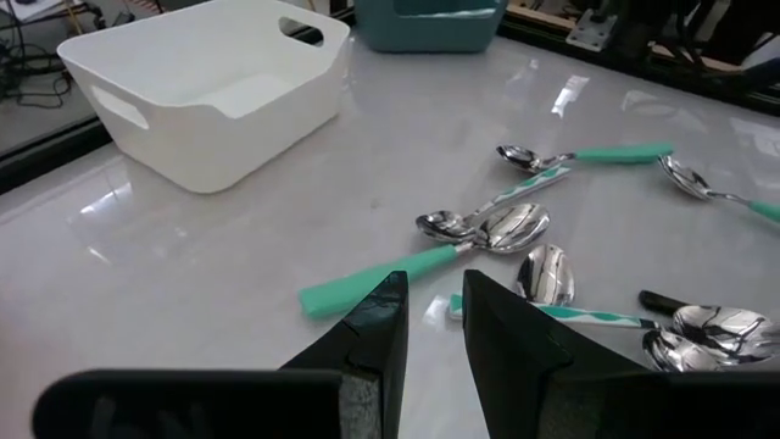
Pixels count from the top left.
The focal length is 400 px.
Between the mint-green-handled spoon at x=513, y=227 and the shiny spoon at x=684, y=176, which has the larger pixel column number, counting from the image's left edge: the shiny spoon at x=684, y=176 or the mint-green-handled spoon at x=513, y=227?

the shiny spoon

When passing the mint-green-handled spoon at x=513, y=227 over to the shiny spoon at x=684, y=176, does the object travel rightward in the photo?

yes

